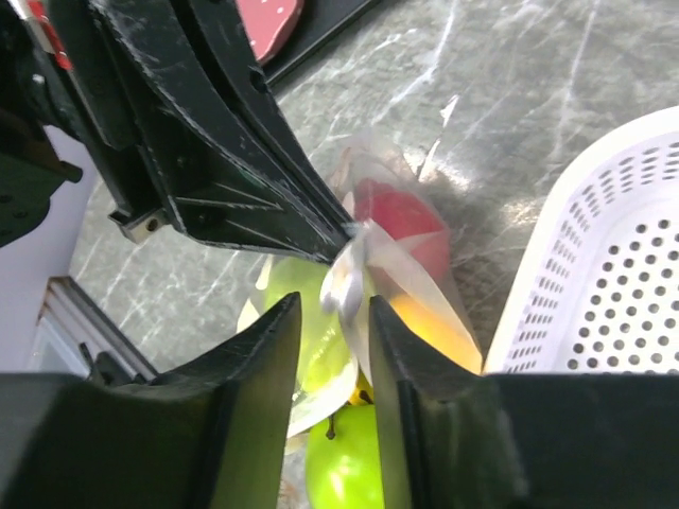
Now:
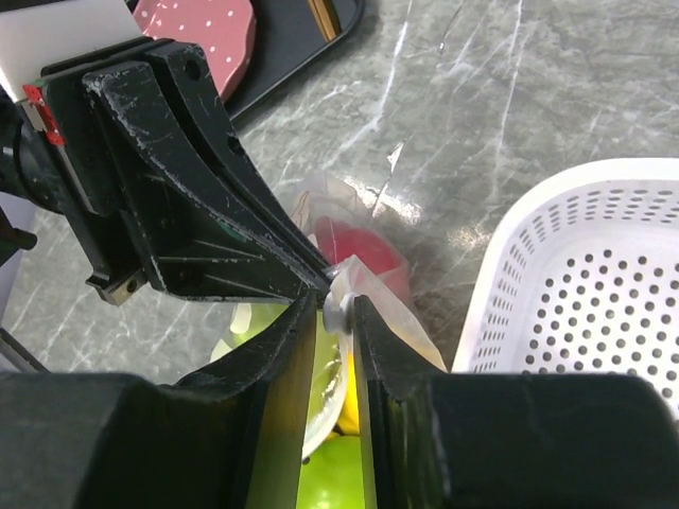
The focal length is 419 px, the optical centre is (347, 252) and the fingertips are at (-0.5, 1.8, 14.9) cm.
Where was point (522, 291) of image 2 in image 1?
[581, 257]
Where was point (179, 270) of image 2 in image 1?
[199, 214]
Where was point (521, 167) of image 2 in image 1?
[591, 120]
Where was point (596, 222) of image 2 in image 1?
[676, 182]
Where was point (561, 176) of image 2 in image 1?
[636, 124]
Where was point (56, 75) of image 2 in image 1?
out of view
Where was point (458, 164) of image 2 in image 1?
[518, 119]
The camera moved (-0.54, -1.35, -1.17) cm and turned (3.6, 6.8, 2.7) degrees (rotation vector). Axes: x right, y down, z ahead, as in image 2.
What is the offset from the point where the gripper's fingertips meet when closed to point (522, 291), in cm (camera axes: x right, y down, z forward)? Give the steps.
In image 1: (581, 257)
Lens distortion: small
Without the rotation = (581, 257) rotated by (-3.6, -6.8, -2.7) degrees = (520, 273)
Parallax in y = 273 − 291 = -18 px
Pixels from centre = 273 − 252 = 21 px
Depth = (focal length × move down − pixels from centre × move ahead) ÷ parallax = (419 × (-1.35) − 21 × (-1.17)) ÷ (-18) = (-565.65 − (-24.57)) ÷ (-18) = -541.08 ÷ (-18) = 30.1 cm
Right of the camera = (x − centre x) × depth ÷ focal length = (522 − 347) × 30.1 ÷ 419 = 12.6 cm
Down from the camera = (y − centre y) × depth ÷ focal length = (291 − 252) × 30.1 ÷ 419 = 2.8 cm
From the fingertips = (right, down, depth) − fingertips = (12.6, 2.8, 30.1) − (-0.5, 1.8, 14.9) = (13.1, 1.0, 15.2) cm
Between the fingers? no
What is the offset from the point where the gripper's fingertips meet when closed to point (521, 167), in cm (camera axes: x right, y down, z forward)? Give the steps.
In image 1: (591, 120)
Lens distortion: small
Without the rotation = (591, 120) rotated by (-3.6, -6.8, -2.7) degrees = (520, 146)
Parallax in y = 146 − 167 = -21 px
Pixels from centre = 146 − 252 = -106 px
Depth = (focal length × move down − pixels from centre × move ahead) ÷ parallax = (419 × (-1.35) − (-106) × (-1.17)) ÷ (-21) = (-565.65 − 124.02) ÷ (-21) = -689.67 ÷ (-21) = 32.8 cm
Right of the camera ≈ 13.8 cm
Down from the camera ≈ -6.8 cm
From the fingertips = (right, down, depth) − fingertips = (13.8, -6.8, 32.8) − (-0.5, 1.8, 14.9) = (14.3, -8.6, 17.9) cm
Between the fingers? no
